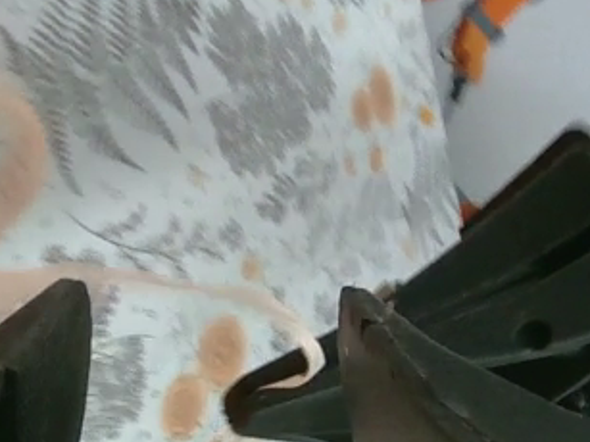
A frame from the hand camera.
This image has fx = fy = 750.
The range offset of the point at column 239, row 294 beyond the point at column 50, row 83 is 9.7 cm.
In camera coordinates, the point at column 195, row 333 has a depth of 37.9 cm.
The range from the camera to the point at column 175, row 125 is 37.8 cm.
Judging by eye, the point at column 446, row 187 is 70.1 cm from the camera.
The real-world distance between the point at column 414, row 216 and the point at column 175, row 125 is approximately 29.9 cm.
As for the point at column 160, row 97 and the point at column 414, row 216, the farther away is the point at column 414, row 216.
